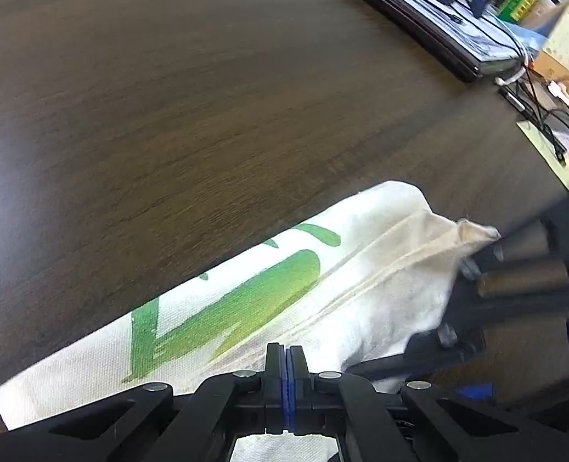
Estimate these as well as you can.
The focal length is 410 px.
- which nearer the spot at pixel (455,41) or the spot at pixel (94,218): The spot at pixel (94,218).
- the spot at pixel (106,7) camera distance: 28.9cm.
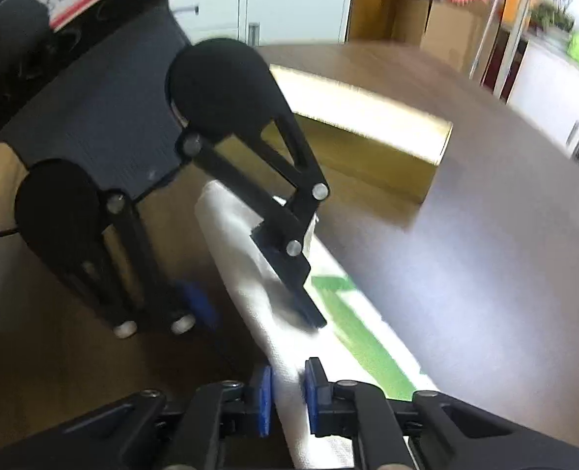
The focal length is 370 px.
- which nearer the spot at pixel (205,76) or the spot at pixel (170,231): The spot at pixel (205,76).
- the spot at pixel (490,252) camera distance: 29.5cm.
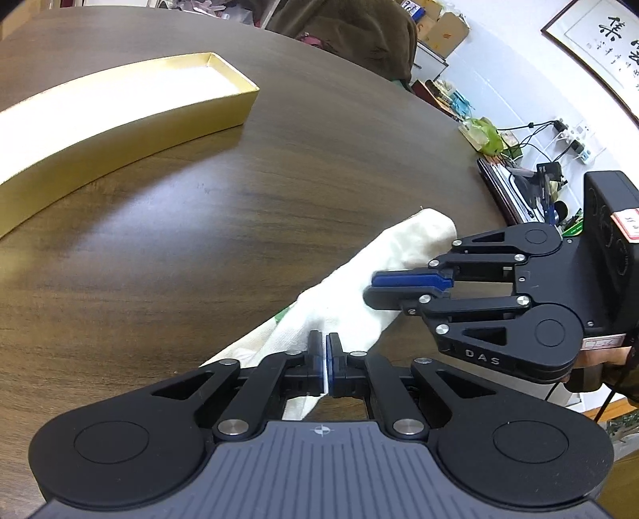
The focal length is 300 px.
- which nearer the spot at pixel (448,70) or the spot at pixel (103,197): The spot at pixel (103,197).
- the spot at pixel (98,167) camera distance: 16.6cm.
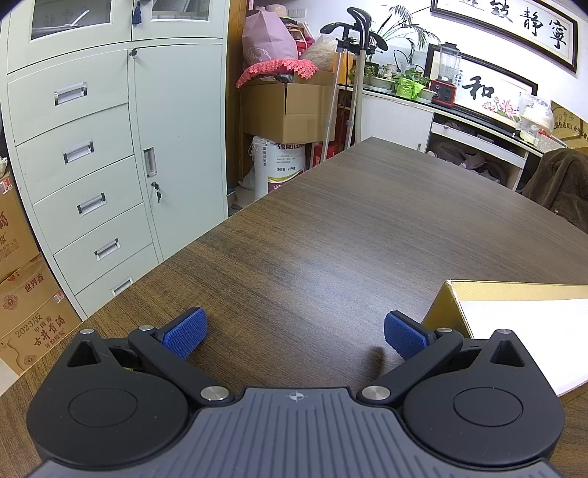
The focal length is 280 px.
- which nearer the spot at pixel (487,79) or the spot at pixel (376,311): The spot at pixel (376,311).
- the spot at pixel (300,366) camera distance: 14.7cm.
